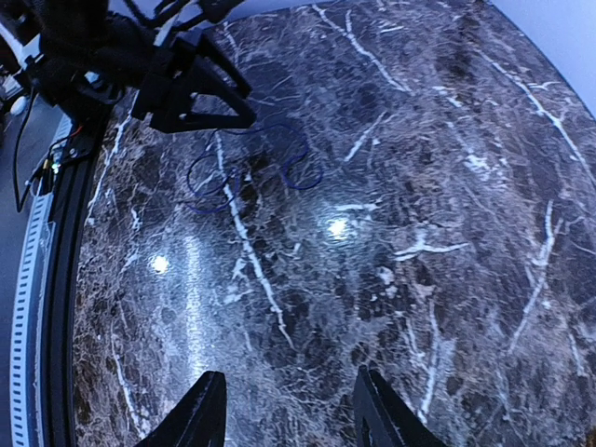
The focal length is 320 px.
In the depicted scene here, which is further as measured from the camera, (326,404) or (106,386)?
(106,386)

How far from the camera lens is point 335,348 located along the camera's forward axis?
0.242 meters

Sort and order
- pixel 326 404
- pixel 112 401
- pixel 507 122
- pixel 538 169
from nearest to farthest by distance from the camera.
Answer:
pixel 326 404, pixel 112 401, pixel 538 169, pixel 507 122

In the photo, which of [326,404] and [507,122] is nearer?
[326,404]

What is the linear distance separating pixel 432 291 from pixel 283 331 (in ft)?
0.427

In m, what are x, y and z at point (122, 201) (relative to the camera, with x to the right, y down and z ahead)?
(-0.199, -0.027, 0.344)

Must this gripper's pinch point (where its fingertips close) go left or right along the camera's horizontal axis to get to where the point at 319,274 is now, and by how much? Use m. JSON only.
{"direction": "right", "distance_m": 0.026}

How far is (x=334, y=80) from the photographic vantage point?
373 millimetres

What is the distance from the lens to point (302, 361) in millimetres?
242

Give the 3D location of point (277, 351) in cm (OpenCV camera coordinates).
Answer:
(-0.9, 10.5, 24.9)

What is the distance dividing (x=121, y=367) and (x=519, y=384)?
14.26 inches

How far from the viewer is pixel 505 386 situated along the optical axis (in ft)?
0.658

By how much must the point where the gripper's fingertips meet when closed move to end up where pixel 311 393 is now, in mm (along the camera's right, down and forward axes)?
(17, 83, 136)

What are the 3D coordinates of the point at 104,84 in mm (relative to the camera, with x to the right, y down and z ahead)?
(-321, -243, 455)

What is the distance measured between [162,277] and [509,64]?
0.533 metres

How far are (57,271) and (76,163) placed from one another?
16.8cm

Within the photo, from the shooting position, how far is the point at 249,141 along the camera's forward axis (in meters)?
0.349

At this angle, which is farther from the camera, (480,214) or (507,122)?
(507,122)

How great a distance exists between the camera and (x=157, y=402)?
241 millimetres

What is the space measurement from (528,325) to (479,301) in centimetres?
5.6

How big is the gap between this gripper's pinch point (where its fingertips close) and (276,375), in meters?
0.163

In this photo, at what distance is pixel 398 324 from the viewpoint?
242 millimetres

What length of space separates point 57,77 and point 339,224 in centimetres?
40.6

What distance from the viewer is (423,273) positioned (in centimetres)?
25.6

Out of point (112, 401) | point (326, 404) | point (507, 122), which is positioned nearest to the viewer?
point (326, 404)

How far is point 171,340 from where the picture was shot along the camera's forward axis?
0.265m

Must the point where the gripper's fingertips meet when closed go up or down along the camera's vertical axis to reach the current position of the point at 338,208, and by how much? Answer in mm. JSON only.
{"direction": "up", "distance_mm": 67}
